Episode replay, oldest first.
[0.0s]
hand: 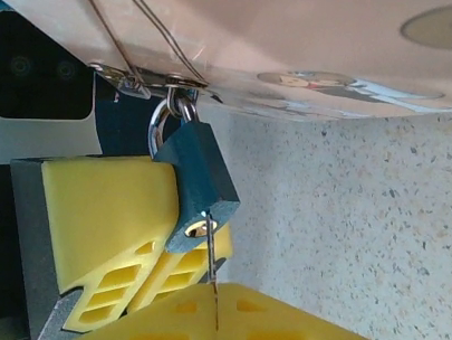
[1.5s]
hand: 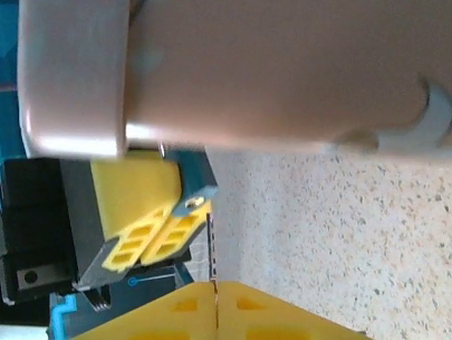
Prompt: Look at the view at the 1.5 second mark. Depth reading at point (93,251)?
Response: About 18cm

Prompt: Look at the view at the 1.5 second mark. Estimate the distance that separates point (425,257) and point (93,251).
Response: About 14cm

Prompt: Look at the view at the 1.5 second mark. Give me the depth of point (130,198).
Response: About 17cm

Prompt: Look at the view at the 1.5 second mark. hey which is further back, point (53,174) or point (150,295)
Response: Point (150,295)

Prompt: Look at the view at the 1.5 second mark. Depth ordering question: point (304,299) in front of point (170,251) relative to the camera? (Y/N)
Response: N

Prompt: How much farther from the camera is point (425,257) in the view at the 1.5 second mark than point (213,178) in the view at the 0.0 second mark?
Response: 10cm

